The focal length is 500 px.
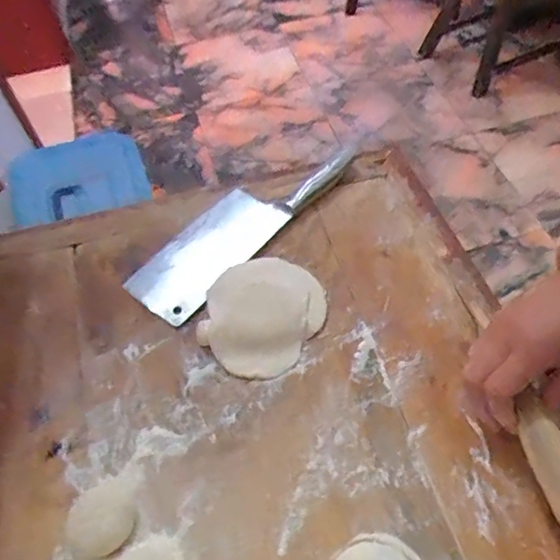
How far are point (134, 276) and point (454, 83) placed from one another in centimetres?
140.3

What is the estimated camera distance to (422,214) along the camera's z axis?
0.568m

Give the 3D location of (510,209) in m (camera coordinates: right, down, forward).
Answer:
(0.614, -0.189, 1.337)

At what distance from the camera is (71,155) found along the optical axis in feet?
3.299

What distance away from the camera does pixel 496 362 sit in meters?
0.389

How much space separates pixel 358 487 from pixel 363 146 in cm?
127.8

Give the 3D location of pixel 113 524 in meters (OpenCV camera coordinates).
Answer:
(-0.132, 0.193, 0.396)

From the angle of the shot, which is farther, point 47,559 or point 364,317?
point 364,317

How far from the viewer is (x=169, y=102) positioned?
1568mm

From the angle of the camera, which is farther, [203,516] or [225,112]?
[225,112]

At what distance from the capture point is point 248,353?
0.474 metres

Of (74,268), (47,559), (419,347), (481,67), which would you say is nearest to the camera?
(47,559)

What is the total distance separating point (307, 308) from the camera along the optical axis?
1.619ft

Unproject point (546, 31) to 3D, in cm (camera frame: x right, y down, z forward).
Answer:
(84.0, -78.5, 158.3)

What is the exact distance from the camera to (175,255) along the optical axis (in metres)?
0.548

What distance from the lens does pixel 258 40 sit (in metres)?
1.825

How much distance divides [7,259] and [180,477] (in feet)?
1.025

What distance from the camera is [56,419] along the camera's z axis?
44.6 cm

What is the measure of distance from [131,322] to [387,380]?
0.843 feet

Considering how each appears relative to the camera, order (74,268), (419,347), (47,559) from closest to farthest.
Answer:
1. (47,559)
2. (419,347)
3. (74,268)

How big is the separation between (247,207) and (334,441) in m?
0.280

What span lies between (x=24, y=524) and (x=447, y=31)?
5.697 ft

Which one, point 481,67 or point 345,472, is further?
point 481,67
